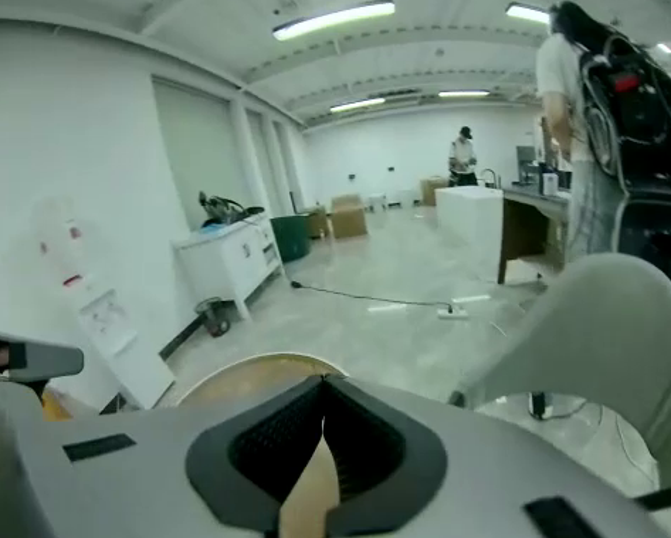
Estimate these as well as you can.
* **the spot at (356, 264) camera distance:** 2.46 metres
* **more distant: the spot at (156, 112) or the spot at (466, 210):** the spot at (466, 210)
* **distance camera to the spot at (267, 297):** 2.11 metres
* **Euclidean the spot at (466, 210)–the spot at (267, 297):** 2.51 metres
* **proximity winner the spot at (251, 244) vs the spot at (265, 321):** the spot at (265, 321)
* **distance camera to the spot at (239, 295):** 1.72 metres
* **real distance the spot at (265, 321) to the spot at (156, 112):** 2.16 metres
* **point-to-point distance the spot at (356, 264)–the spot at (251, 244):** 1.17 metres
